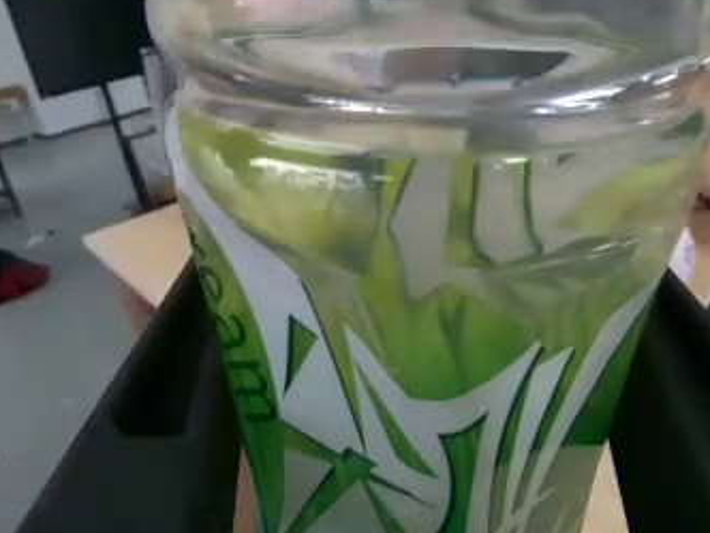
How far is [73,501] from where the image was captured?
0.073 meters

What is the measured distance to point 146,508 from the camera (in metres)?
0.073

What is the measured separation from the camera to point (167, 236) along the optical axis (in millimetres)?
1006

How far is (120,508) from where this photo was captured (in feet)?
0.239

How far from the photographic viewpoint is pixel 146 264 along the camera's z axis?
91.7 centimetres

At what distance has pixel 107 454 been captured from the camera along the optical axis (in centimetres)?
7.9
